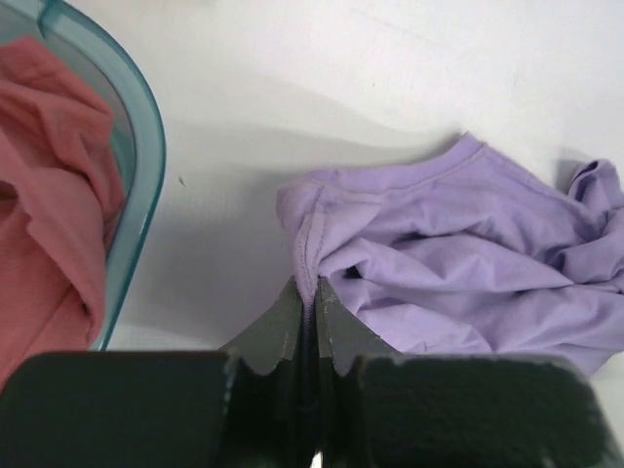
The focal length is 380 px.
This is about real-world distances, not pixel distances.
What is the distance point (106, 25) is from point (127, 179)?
0.366 ft

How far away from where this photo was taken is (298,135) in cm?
29.0

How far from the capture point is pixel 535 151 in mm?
365

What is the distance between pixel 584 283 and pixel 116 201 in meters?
0.375

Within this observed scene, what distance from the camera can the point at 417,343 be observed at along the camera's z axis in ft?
0.896

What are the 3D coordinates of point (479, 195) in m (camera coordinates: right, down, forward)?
(0.138, -0.040, 0.304)

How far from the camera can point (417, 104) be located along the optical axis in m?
0.329

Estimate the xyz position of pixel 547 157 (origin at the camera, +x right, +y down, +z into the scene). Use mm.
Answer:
(238, -87, 370)

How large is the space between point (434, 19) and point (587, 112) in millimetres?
198

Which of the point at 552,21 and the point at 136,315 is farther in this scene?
the point at 552,21

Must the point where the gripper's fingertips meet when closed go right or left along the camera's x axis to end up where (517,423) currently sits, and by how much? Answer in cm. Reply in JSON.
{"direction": "right", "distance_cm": 1.8}

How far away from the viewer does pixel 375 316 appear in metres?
0.260

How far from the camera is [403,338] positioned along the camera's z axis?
0.268 metres

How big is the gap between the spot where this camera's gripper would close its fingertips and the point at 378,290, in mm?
125

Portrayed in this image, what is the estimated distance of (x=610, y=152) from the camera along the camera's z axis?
1.316ft

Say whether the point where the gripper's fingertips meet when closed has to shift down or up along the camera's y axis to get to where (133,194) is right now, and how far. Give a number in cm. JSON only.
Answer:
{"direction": "up", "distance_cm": 4.8}

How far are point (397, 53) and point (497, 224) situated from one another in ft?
0.561

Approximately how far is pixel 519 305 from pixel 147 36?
0.342m

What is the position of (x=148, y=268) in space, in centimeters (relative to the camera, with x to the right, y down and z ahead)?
(-10.8, 1.6, 25.5)

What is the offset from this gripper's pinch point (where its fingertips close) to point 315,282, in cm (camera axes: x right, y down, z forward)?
(0.4, -0.4, -1.9)

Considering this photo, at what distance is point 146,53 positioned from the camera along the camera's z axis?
0.254 metres

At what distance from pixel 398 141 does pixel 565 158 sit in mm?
194

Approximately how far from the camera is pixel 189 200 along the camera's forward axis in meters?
0.262

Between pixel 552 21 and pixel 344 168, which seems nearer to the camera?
pixel 344 168

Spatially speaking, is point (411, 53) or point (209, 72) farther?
point (411, 53)
